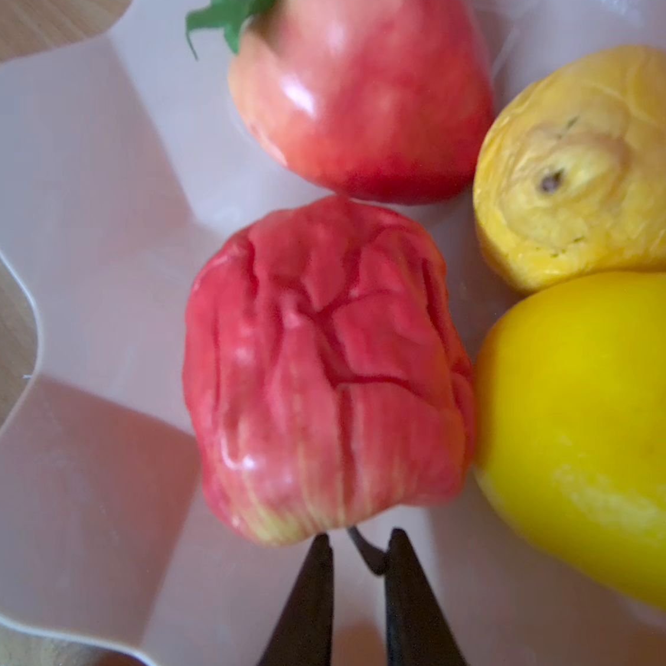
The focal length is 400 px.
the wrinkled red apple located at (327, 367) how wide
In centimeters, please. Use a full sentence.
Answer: Side to side, the width of the wrinkled red apple located at (327, 367) is about 5.6 cm.
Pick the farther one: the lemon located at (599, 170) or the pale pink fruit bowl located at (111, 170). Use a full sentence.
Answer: From the camera's viewpoint, the farther of the lemon located at (599, 170) and the pale pink fruit bowl located at (111, 170) is the pale pink fruit bowl.
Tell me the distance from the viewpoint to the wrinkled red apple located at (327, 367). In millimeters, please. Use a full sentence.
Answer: Measured from the camera, the wrinkled red apple located at (327, 367) is 70 mm away.
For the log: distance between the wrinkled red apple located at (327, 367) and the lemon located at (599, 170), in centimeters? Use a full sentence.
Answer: Measured point to point, the wrinkled red apple located at (327, 367) and the lemon located at (599, 170) are 6.1 cm apart.
